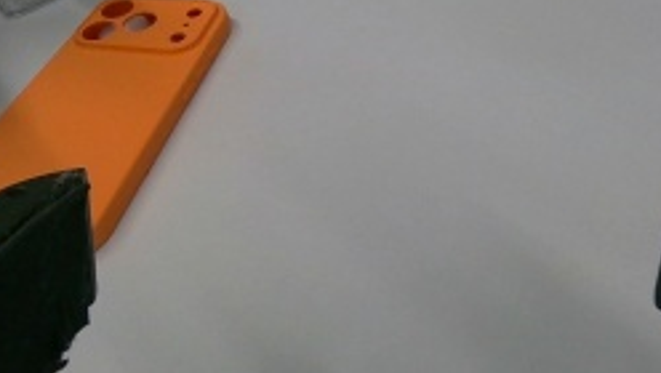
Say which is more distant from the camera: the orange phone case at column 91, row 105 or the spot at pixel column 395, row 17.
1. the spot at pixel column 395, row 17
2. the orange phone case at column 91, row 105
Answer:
1.
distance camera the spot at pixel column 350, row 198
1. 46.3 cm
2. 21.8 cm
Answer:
2.
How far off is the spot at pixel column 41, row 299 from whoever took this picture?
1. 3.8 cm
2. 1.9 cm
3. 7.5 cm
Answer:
3.
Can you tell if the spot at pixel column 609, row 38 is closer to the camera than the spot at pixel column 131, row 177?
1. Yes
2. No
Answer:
2.
